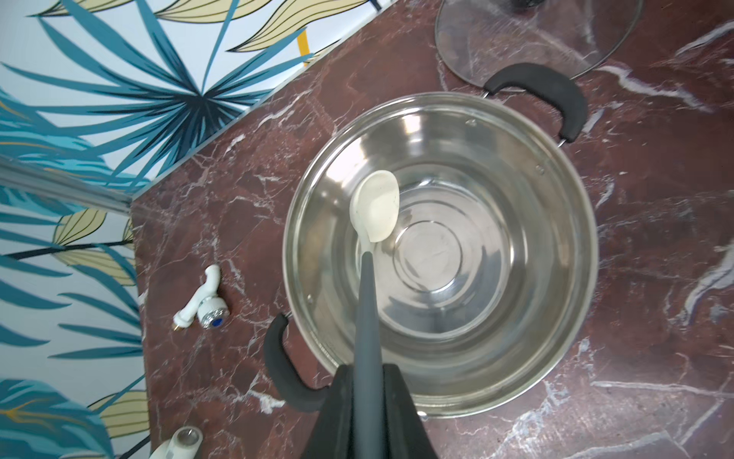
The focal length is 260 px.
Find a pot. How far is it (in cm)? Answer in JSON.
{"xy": [485, 260], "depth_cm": 30.7}
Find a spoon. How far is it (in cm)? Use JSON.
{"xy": [375, 198], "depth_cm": 29.5}
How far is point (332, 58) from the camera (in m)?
0.458
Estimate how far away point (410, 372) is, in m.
0.241
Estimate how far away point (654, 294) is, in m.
0.254
